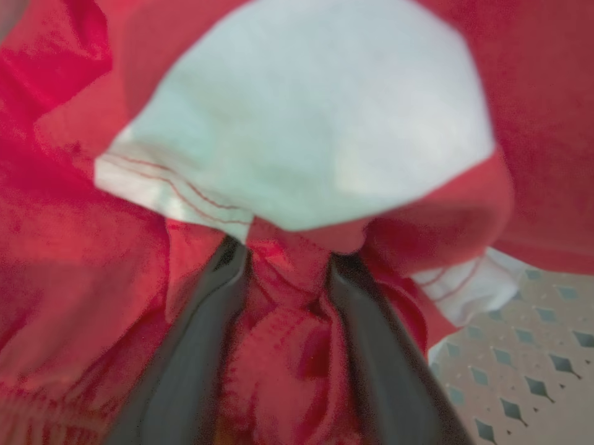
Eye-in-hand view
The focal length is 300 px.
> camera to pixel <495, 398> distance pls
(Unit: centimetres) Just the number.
10.5
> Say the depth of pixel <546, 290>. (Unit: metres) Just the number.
0.116
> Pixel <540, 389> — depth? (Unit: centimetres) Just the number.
10.0
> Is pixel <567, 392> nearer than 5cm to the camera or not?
No
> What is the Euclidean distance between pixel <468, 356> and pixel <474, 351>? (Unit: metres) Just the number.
0.003
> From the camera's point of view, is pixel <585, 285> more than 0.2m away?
No
